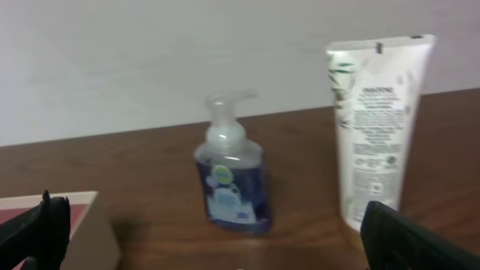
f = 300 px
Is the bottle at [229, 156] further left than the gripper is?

no

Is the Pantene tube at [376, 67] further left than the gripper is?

no

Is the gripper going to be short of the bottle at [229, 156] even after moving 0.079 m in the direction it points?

yes

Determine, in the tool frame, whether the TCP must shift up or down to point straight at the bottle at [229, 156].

down

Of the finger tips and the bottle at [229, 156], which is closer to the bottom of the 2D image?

the finger tips

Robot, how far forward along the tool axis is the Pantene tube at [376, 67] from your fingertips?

0.158 m

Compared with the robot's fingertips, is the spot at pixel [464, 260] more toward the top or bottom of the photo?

bottom

